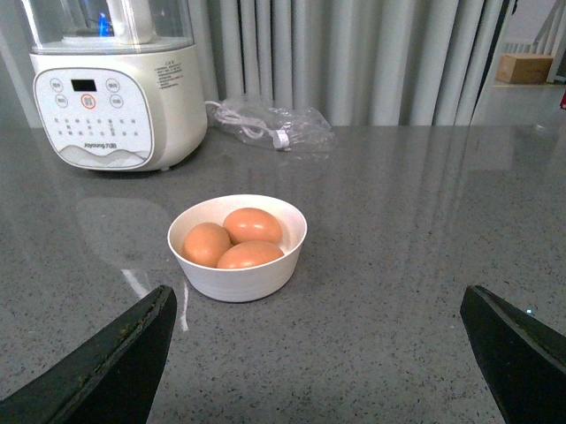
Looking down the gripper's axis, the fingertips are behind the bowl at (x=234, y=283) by 12.5 centimetres.
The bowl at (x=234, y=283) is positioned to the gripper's left.
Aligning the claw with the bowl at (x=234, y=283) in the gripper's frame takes 4.5 centimetres left and 10.4 centimetres down.
